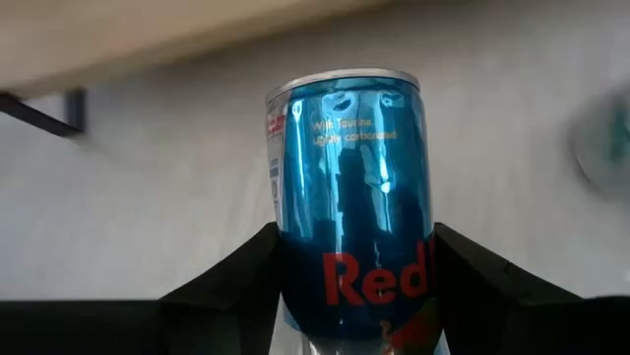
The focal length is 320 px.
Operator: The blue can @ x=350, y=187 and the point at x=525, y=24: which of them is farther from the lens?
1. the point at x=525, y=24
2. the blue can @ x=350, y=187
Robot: 1. the point at x=525, y=24
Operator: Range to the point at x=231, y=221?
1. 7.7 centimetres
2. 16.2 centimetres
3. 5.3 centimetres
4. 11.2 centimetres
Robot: 2. 16.2 centimetres
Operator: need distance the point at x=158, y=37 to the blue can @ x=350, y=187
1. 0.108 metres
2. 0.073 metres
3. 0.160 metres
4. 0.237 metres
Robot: 1. 0.108 metres
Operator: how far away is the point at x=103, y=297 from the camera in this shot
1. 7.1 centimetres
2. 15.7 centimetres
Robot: 2. 15.7 centimetres
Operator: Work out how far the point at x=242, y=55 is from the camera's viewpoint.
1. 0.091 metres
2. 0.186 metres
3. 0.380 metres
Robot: 2. 0.186 metres
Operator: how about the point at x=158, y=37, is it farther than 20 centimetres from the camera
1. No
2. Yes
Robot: 1. No
